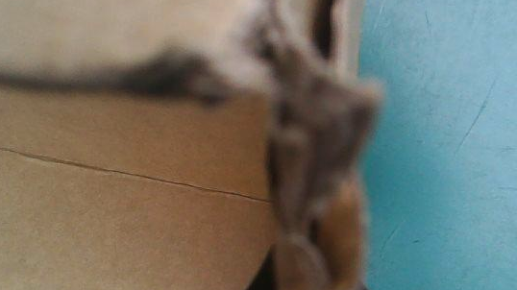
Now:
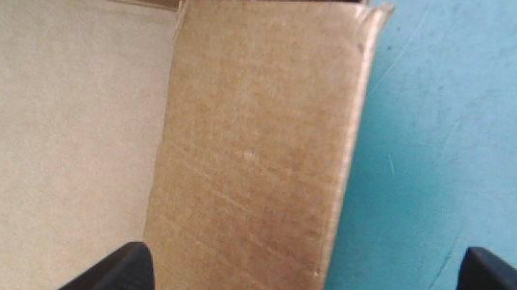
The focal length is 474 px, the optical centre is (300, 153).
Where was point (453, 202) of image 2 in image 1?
[487, 51]
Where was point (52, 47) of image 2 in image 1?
out of view
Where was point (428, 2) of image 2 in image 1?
out of view
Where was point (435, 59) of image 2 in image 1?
out of view
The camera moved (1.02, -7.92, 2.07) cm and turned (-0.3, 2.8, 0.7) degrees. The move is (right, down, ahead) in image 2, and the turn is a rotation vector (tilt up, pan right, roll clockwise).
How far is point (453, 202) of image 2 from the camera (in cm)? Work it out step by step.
In image 1: (487, 51)
Lens distortion: small
Corrected for the turn = (487, 51) rotated by (0.3, -2.8, -0.7) degrees = (460, 48)
Shift in y = 48 - 202 = -154 px
Pixels from centre = 48 - 153 = -105 px
Depth = (focal length * move down - pixels from centre * move ahead) / shift = (474 * (-7.92) - (-105) * 2.07) / (-154) = (-3754.08 - (-217.35)) / (-154) = -3536.73 / (-154) = 23.0 cm
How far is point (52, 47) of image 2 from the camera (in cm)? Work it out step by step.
In image 1: out of view, so can't triangulate
Depth by eye ≈ 24.8 cm
